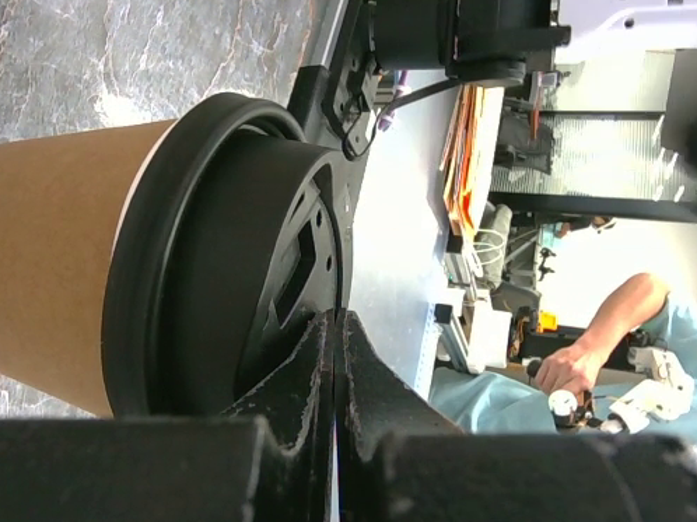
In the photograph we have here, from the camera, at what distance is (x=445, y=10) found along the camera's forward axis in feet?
1.263

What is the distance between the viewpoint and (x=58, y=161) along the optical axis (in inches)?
4.76

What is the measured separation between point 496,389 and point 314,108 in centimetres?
85.4

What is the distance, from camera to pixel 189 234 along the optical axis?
102 millimetres

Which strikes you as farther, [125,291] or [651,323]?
[651,323]

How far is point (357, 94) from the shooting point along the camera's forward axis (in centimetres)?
40.9

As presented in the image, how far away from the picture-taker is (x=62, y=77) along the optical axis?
0.183 metres

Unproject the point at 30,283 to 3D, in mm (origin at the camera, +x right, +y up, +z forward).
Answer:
(-66, -5, 112)

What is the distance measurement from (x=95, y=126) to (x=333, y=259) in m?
0.111

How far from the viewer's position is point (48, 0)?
175mm

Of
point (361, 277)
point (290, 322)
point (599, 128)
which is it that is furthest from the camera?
point (599, 128)

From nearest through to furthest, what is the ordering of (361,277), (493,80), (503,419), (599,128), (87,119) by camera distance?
(87,119) → (493,80) → (361,277) → (503,419) → (599,128)

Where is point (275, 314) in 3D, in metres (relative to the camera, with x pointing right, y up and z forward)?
(-0.016, -0.011, 0.117)

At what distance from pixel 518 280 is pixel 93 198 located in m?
4.474

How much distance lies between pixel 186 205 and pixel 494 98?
902 millimetres

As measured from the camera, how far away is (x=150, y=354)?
0.318ft

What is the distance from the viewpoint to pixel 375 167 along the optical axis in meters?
0.502

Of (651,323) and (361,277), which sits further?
(651,323)

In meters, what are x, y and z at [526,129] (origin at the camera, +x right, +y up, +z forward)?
(1.278, 0.946, 3.935)

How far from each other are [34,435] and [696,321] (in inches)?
43.67

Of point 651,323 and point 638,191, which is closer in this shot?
point 651,323

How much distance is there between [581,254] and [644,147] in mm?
899

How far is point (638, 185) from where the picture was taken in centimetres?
396.1
